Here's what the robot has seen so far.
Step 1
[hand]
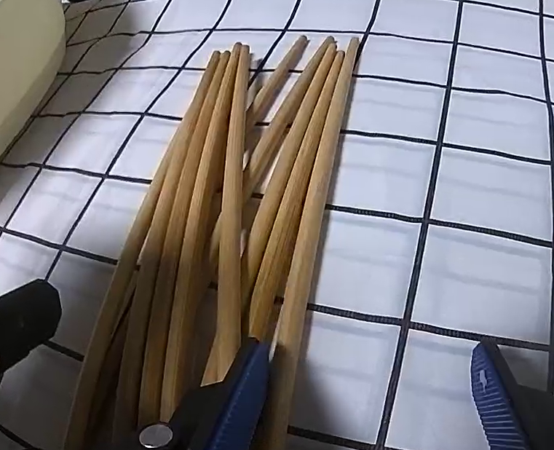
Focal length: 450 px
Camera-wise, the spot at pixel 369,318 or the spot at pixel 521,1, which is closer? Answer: From the camera's viewpoint, the closer of the spot at pixel 369,318 and the spot at pixel 521,1 is the spot at pixel 369,318.
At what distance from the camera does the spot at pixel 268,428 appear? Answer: From the viewpoint of this photo, the spot at pixel 268,428 is 116 mm away.
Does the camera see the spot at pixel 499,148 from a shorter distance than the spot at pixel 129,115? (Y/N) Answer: Y
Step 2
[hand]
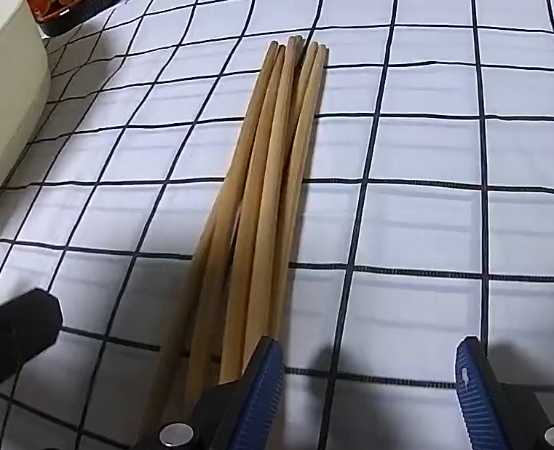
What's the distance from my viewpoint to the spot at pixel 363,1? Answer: From the viewpoint of this photo, the spot at pixel 363,1 is 253 mm away.
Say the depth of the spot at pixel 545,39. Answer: Relative to the camera, the spot at pixel 545,39 sits at a depth of 201 mm.
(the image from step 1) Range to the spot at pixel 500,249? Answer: In camera coordinates, the spot at pixel 500,249 has a depth of 138 mm.
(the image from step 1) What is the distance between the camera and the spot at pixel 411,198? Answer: Looking through the camera, the spot at pixel 411,198 is about 158 mm away.
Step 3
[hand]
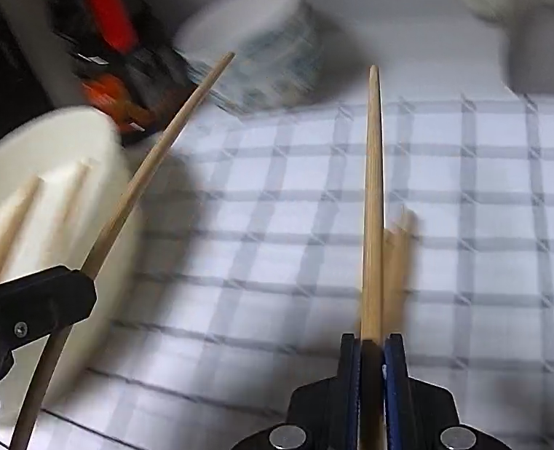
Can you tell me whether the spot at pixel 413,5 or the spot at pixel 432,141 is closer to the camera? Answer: From the camera's viewpoint, the closer of the spot at pixel 413,5 and the spot at pixel 432,141 is the spot at pixel 432,141.
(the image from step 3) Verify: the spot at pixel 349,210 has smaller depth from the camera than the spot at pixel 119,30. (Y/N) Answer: Y
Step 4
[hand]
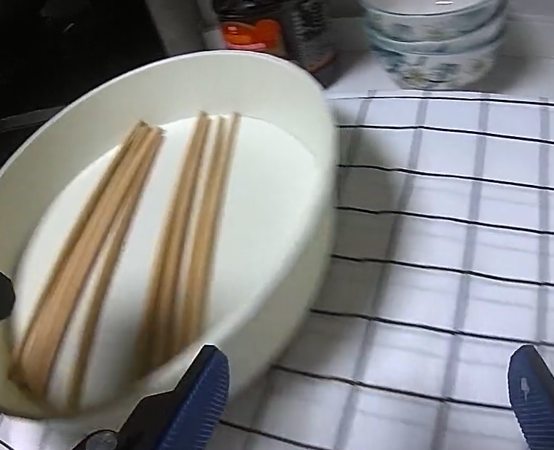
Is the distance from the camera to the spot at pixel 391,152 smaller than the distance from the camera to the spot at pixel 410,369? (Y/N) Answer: N
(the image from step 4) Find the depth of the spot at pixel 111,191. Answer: The estimated depth of the spot at pixel 111,191 from the camera is 343 mm.
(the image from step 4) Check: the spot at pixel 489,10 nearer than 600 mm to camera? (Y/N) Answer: Y
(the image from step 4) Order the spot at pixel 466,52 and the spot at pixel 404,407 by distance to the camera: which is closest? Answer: Of the spot at pixel 466,52 and the spot at pixel 404,407, nearest the camera position is the spot at pixel 404,407.
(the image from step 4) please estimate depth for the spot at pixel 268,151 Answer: The distance from the camera to the spot at pixel 268,151 is 328 mm.
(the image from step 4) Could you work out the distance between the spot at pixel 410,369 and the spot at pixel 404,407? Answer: The distance separating the spot at pixel 410,369 and the spot at pixel 404,407 is roughly 21 mm.
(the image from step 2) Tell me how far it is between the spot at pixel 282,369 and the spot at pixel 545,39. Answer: From the spot at pixel 282,369 to the spot at pixel 545,39 it is 220 mm.
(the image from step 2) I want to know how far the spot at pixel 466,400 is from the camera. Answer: The z-distance from the camera to the spot at pixel 466,400 is 100 mm.
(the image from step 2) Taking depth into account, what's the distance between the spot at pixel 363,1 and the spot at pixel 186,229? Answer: The Euclidean distance from the spot at pixel 363,1 to the spot at pixel 186,229 measures 178 mm.
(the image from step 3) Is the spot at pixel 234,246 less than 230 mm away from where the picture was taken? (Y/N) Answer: N
